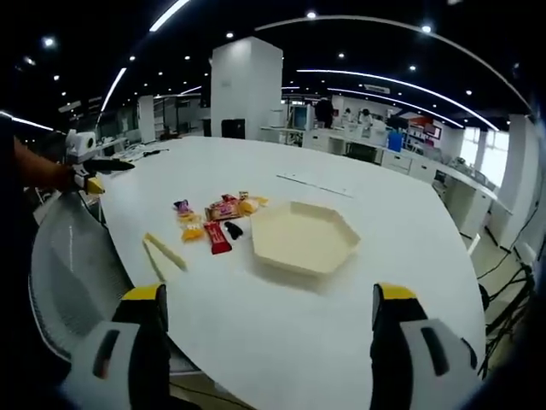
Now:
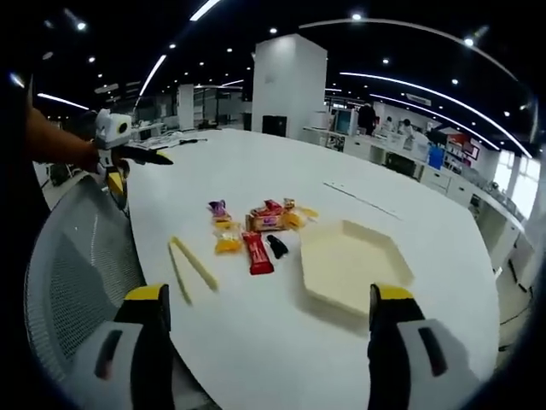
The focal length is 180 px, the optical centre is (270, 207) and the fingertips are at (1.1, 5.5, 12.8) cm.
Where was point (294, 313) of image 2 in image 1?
[252, 280]
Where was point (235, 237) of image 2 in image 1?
[197, 227]
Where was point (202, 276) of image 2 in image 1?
[173, 260]
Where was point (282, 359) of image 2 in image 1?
[246, 318]
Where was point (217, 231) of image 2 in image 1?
[182, 224]
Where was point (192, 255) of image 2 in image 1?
[163, 246]
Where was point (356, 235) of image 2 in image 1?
[303, 213]
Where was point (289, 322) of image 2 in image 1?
[248, 287]
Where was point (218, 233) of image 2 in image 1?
[183, 226]
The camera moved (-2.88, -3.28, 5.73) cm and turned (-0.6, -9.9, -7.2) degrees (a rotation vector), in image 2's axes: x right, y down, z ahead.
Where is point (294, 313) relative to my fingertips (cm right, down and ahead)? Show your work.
In image 1: (252, 280)
Lens distortion: too large to triangulate
Depth ≈ 20.8 cm
Right of the camera ≈ 3.3 cm
Down from the camera ≈ 14.1 cm
Offset = (right, down, depth) - fingertips = (3.3, 14.1, 20.8) - (1.1, 5.5, 12.8) = (2.2, 8.6, 8.0) cm
Between the fingers? no
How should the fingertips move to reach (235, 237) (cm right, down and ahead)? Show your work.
In image 1: (197, 227)
Lens distortion: small
Without the rotation = (197, 227) rotated by (0.6, 9.9, 7.2) degrees = (229, 217)
Shift in y = 217 - 237 = -20 px
Pixels from centre = 217 - 207 = 10 px
Depth = (focal length * move down - pixels from centre * move ahead) / shift = (180 * (-3.28) - 10 * 5.73) / (-20) = (-590.4 - 57.3) / (-20) = -647.7 / (-20) = 32.4 cm
Right of the camera ≈ -6.4 cm
Down from the camera ≈ 5.6 cm
Offset = (right, down, depth) - fingertips = (-6.4, 5.6, 32.4) - (1.1, 5.5, 12.8) = (-7.5, 0.1, 19.6) cm
Between the fingers? no
